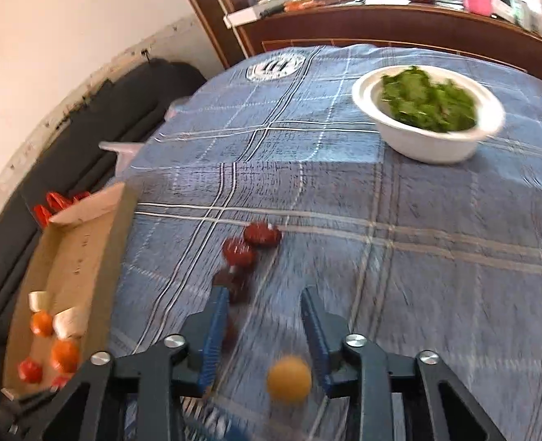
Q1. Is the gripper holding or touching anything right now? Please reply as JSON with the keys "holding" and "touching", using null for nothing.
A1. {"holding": null, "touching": null}

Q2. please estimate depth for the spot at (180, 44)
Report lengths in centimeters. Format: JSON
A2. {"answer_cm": 114.6}

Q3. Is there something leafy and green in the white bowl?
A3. Yes, there is.

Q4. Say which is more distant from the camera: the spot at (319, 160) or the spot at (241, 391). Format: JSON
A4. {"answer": "spot at (319, 160)"}

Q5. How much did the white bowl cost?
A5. Can't tell from the photo.

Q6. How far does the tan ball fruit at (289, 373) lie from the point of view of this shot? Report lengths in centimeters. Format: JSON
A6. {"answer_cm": 11.9}

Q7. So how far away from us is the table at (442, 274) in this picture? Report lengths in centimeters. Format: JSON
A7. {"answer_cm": 13.9}

